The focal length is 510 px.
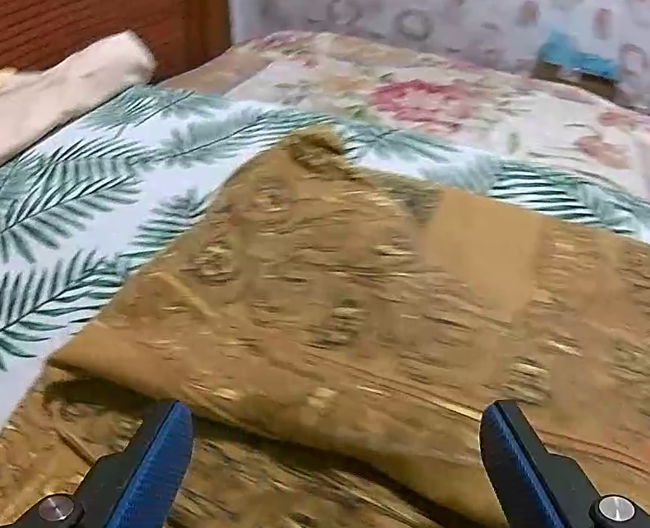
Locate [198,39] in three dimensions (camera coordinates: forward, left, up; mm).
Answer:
(1339, 363, 638)

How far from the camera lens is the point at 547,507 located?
0.074m

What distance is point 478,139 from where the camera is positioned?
3.376ft

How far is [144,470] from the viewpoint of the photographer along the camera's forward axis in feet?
0.283

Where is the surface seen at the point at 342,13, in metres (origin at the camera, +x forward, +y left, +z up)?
(2.070, -0.070, 1.098)

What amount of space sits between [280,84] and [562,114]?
70.7 cm

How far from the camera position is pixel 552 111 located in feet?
3.876

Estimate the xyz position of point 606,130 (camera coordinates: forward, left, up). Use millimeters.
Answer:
(1114, -697, 336)

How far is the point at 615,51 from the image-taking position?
1.677 meters

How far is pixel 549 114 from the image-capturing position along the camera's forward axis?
1163mm

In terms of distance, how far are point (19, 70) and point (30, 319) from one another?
33.36 inches

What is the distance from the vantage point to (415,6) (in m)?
1.925

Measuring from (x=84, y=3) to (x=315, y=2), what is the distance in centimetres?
139.4

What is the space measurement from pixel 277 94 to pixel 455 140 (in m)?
0.420

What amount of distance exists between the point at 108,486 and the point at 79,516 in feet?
0.034

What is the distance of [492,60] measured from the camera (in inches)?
75.94

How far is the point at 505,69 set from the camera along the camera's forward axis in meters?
1.933
